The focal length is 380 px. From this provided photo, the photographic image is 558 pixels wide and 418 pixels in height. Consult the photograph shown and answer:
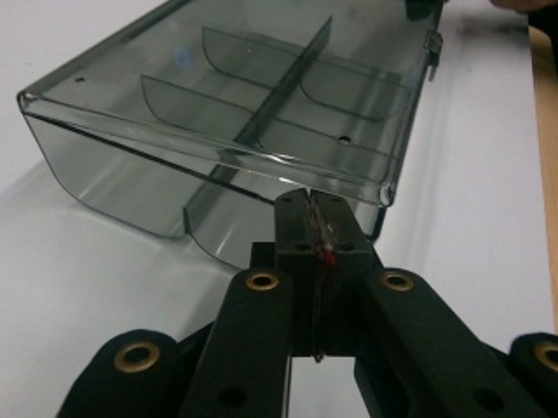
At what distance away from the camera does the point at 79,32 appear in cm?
24.7

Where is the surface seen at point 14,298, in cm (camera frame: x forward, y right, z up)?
(12.7, -9.1, -3.1)

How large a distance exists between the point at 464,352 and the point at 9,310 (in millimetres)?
136

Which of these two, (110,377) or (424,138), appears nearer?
(110,377)

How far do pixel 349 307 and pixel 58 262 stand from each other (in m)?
0.113

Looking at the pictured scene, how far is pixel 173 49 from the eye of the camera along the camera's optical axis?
19.2 centimetres

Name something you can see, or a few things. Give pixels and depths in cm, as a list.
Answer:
- box [251, 96]: 21.7 cm

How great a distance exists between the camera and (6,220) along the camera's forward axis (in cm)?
14.7

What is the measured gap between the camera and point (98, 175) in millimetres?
135

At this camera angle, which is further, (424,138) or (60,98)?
(424,138)

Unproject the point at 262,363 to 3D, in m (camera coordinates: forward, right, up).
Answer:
(0.053, -0.002, -0.021)

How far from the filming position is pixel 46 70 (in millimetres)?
215

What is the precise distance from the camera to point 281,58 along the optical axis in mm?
248

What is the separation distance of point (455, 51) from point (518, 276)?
7.77 inches

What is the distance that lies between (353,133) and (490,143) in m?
0.080

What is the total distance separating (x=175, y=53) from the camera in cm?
19.4

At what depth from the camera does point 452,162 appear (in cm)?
20.0

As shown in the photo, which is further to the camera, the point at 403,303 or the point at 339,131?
the point at 339,131
